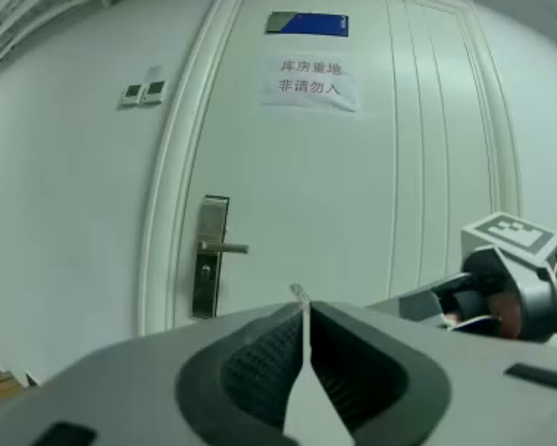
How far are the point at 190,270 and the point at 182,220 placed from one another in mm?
134

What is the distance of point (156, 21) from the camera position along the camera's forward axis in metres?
0.67

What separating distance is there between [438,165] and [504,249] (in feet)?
1.70

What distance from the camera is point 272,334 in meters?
0.09

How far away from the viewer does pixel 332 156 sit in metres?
0.54

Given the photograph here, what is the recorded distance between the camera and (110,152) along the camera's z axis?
25.36 inches

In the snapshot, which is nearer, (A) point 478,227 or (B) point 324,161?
(A) point 478,227

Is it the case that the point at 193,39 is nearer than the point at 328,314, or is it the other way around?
the point at 328,314

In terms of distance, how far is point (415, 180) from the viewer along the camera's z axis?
50.1 centimetres

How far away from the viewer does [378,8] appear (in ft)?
1.74

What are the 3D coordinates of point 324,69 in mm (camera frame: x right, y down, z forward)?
(126, -446, 546)

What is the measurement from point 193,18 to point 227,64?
0.34 m

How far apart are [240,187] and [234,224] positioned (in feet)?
0.31

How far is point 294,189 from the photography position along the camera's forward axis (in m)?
0.55

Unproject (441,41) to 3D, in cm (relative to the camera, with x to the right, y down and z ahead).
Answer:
(55.6, -62.0, 49.3)

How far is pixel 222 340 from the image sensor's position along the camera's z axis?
7.4 cm

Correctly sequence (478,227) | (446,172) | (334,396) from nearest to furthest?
(334,396) → (478,227) → (446,172)

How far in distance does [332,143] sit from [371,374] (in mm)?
547

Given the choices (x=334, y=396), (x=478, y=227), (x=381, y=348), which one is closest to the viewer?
(x=381, y=348)

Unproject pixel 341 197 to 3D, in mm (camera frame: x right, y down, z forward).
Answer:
(155, -60, 528)

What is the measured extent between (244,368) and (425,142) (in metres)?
0.65

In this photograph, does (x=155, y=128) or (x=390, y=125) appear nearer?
(x=390, y=125)

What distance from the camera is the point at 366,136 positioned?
0.52 meters
